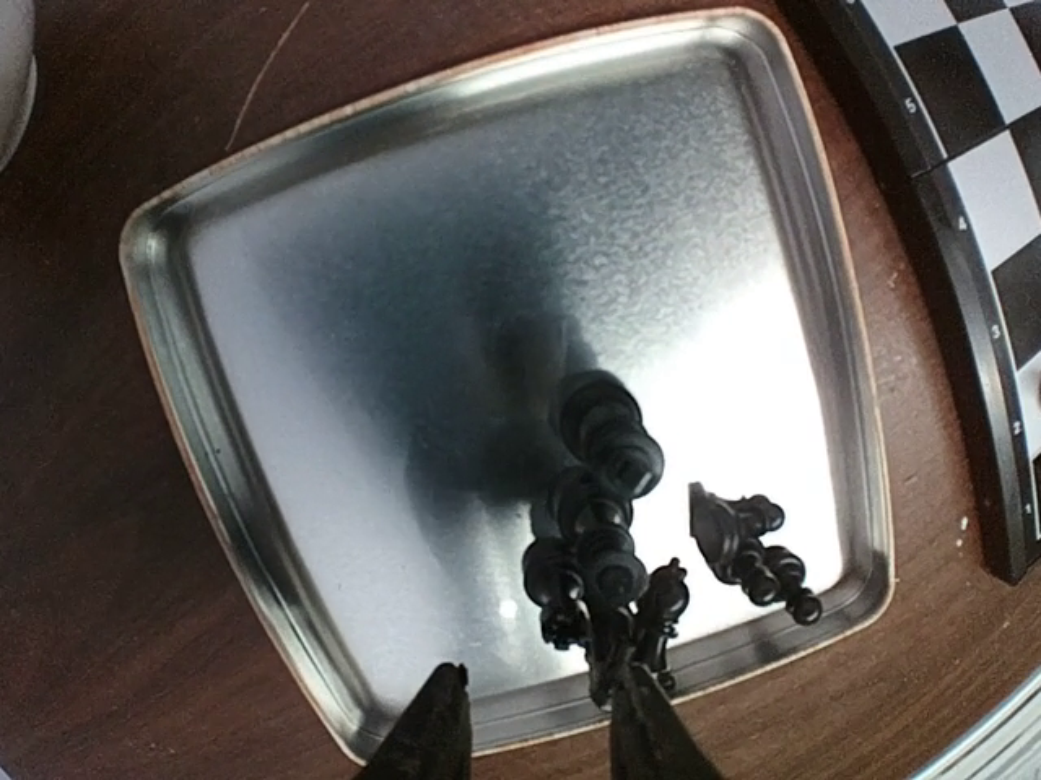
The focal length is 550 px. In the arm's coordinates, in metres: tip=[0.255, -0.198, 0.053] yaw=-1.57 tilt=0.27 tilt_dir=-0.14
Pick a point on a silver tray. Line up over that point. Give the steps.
Silver tray: at (407, 293)
Spot straight below the gripper: (538, 637)
Gap right in the image ~ -0.029 m
Gap up in the image ~ 0.073 m
Image right, in the arm's axes = (cos(yaw), sin(yaw)) = (cos(-1.57), sin(-1.57)) = (0.001, -1.000)
Image up, in the arm's axes = (-sin(yaw), cos(yaw)) = (1.000, 0.001)
Move = gap right * image right + gap up * image up = -0.029 * (0.001, -1.000) + 0.073 * (1.000, 0.001) = (0.073, 0.029) m
Target = tip + move = (0.255, -0.198) + (0.073, 0.029) = (0.328, -0.169) m
Length of the move = sqrt(0.073**2 + 0.029**2) = 0.079 m
Lined up already (within 0.02 m)? 0.079 >= 0.02, so no
